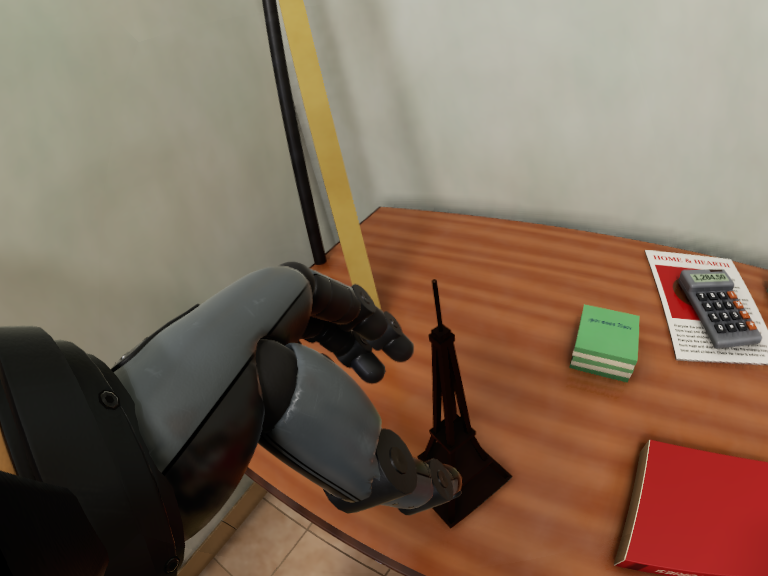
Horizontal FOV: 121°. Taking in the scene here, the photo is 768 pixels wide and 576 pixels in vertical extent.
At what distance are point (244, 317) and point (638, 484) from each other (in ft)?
1.37

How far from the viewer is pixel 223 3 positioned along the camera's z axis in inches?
25.22

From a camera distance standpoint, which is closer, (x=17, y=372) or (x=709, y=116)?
(x=17, y=372)

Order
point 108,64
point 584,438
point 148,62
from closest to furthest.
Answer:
1. point 584,438
2. point 108,64
3. point 148,62

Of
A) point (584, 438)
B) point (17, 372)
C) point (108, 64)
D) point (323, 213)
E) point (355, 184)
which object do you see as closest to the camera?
point (17, 372)

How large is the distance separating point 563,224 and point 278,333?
0.80 meters

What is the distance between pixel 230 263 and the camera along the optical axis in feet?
2.86

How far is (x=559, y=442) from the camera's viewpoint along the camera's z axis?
37.0 centimetres

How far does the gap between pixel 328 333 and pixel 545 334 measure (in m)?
0.42

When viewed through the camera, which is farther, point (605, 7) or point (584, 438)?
point (605, 7)

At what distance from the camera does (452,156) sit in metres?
0.80

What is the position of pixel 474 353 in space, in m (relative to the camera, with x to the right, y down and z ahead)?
(0.131, 0.095, 0.511)

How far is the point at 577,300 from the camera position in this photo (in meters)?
0.55

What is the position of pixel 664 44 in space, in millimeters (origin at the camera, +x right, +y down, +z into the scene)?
(493, -428, 399)

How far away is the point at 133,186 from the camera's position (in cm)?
61.2

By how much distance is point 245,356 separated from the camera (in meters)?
0.08

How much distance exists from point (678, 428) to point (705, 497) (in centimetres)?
11.3

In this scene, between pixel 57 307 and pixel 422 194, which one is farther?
pixel 422 194

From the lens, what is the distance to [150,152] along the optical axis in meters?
0.62

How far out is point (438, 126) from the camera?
2.511 ft

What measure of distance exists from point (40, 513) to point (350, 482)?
0.283ft

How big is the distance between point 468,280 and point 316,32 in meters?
0.71

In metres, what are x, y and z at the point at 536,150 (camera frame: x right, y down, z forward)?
(0.320, -0.288, 0.679)
